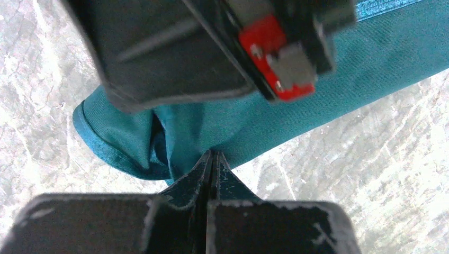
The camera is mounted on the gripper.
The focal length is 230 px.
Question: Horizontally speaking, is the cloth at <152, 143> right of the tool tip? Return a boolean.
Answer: False

